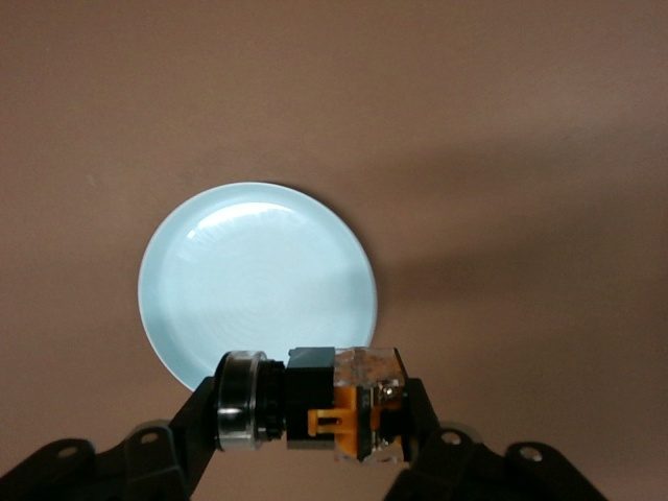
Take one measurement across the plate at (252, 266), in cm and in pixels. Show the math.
Physical span ≈ 17.9 cm
Opposite edges: (139, 305), (361, 248)
Span in pixels = sqrt((361 - 139)^2 + (305 - 248)^2) = 229 px
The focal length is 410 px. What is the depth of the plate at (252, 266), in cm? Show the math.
Depth = focal length * physical span / span in pixels = 410 * 17.9 / 229 = 32.0 cm
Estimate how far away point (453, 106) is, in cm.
29.7
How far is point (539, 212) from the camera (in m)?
0.31
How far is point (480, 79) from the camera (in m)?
0.29
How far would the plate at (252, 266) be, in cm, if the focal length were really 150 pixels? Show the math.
Depth = focal length * physical span / span in pixels = 150 * 17.9 / 229 = 11.7 cm
